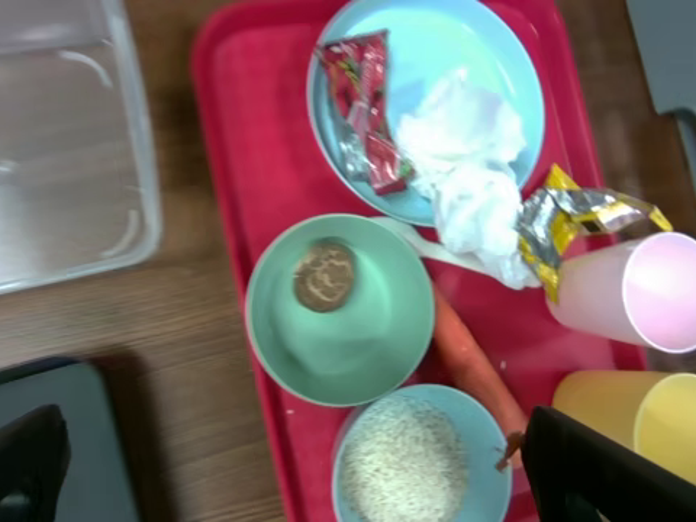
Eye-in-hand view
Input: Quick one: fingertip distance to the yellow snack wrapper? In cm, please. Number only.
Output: 31.3
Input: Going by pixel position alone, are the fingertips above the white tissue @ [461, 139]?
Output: no
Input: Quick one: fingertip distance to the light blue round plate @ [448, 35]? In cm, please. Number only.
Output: 36.3
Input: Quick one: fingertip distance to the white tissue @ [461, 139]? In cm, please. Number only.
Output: 26.9
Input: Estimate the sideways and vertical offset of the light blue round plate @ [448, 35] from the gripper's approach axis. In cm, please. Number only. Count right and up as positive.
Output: 11.7, 7.1
